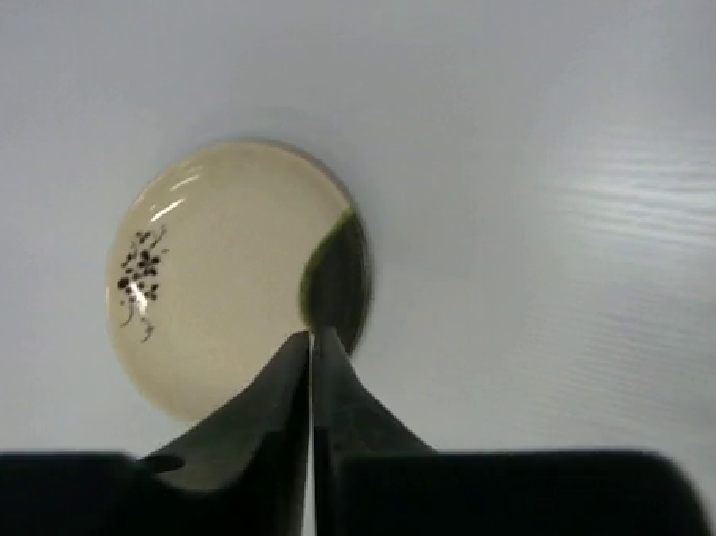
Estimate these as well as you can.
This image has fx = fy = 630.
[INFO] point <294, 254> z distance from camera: 317 millimeters
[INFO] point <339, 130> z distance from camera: 323 millimeters
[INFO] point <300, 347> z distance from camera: 133 millimeters
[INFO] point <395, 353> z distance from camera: 303 millimeters
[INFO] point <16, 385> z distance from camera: 375 millimeters
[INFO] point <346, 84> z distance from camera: 324 millimeters
